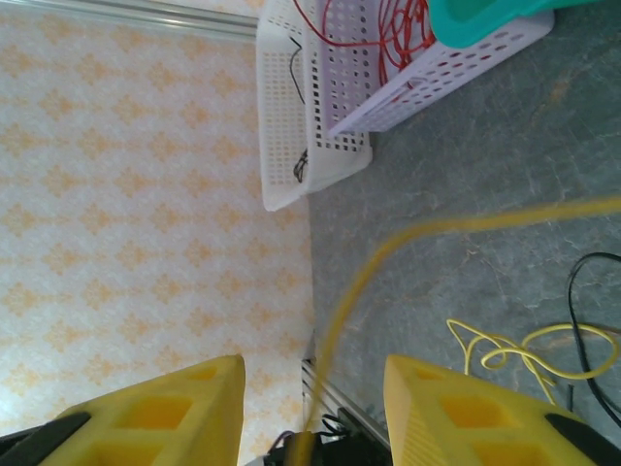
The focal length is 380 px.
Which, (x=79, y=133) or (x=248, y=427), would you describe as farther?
(x=248, y=427)

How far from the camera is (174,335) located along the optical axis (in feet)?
2.481

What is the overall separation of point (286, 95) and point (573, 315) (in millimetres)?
580

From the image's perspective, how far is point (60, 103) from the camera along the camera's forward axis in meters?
0.696

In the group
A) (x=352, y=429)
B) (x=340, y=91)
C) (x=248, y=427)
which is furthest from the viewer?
(x=248, y=427)

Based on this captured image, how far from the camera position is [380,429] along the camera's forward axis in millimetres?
526

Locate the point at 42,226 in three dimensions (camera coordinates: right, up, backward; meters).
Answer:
(-0.495, 0.006, -0.683)

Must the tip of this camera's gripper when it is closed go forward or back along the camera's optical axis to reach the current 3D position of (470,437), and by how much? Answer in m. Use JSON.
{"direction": "back", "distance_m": 0.035}

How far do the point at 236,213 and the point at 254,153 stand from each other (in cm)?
13.5

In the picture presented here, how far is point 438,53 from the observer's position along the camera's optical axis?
0.262 m

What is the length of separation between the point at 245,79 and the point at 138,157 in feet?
0.916

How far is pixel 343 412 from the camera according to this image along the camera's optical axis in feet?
2.061

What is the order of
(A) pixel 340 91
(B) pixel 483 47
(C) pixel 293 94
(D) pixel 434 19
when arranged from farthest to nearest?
(C) pixel 293 94, (A) pixel 340 91, (B) pixel 483 47, (D) pixel 434 19

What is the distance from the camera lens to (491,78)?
0.321 meters

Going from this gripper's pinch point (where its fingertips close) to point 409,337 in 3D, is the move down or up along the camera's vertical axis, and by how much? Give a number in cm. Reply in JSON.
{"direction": "down", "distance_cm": 9.2}

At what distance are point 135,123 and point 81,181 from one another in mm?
148

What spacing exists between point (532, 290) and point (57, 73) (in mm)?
832

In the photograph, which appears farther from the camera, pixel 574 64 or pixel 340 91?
pixel 340 91

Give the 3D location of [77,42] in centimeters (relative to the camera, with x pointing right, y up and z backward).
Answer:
(-44.7, 35.3, -70.8)

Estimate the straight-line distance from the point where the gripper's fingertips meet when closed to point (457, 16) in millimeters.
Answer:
217

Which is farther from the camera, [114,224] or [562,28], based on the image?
[114,224]

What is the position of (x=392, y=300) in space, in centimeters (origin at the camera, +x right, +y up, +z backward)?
(10.0, -9.0, -48.4)

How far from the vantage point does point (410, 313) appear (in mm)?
445

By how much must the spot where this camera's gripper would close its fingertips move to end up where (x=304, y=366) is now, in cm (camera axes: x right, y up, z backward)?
(-2.3, -26.7, -74.3)

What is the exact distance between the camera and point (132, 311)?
731mm

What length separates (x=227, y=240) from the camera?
797 mm

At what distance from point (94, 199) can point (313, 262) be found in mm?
435
